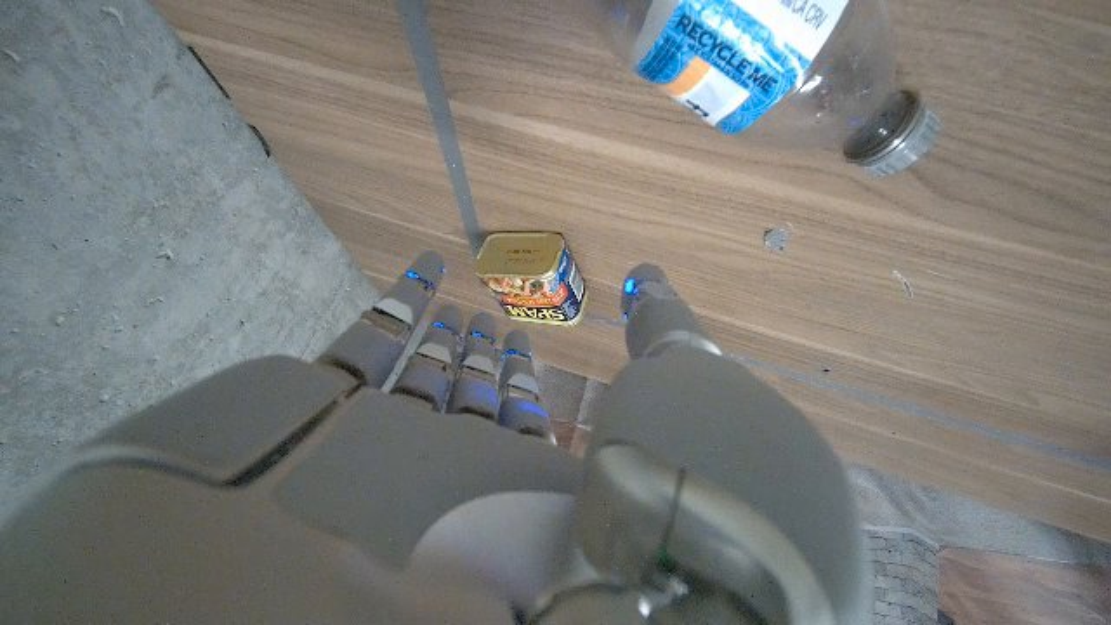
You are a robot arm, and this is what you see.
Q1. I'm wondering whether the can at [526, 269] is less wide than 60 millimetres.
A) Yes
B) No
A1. B

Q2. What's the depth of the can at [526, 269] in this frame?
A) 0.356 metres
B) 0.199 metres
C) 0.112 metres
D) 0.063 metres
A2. A

